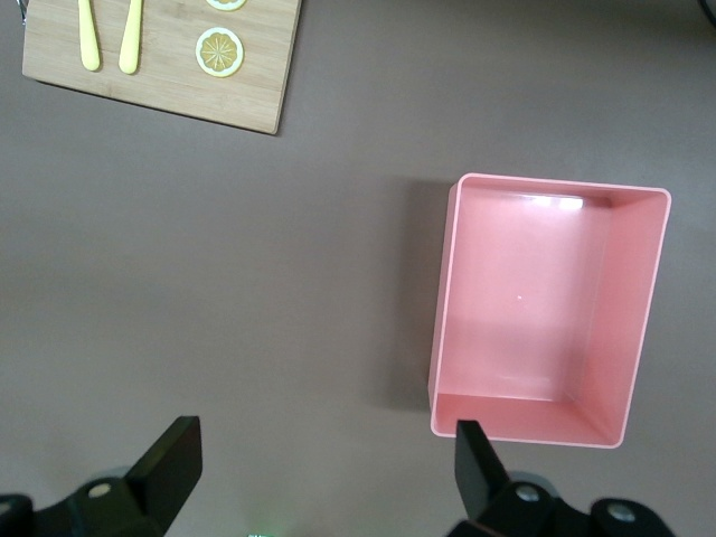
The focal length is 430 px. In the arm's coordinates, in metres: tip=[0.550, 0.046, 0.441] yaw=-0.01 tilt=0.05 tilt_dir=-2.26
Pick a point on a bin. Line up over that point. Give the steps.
Bin: pixel (444, 303)
Spot straight below the gripper: (359, 264)
Offset right in the image ≈ 0.102 m
Offset up in the image ≈ -0.033 m
Image right, in the arm's axes = (cos(yaw), sin(yaw)) = (cos(-0.01), sin(-0.01)) = (1.000, -0.010)
Image up, in the arm's axes = (-sin(yaw), cos(yaw)) = (0.010, 1.000)
Move = offset right × image right + offset up × image up = 0.102 × (1.000, -0.010) + (-0.033) × (0.010, 1.000) = (0.102, -0.034) m
Goal = tip + move = (0.550, 0.046) + (0.102, -0.034) = (0.652, 0.012) m
Length of the move = √(0.102² + (-0.034)²) = 0.108 m
Lined up before the move (within 0.02 m)? 0.108 ≥ 0.02, so no
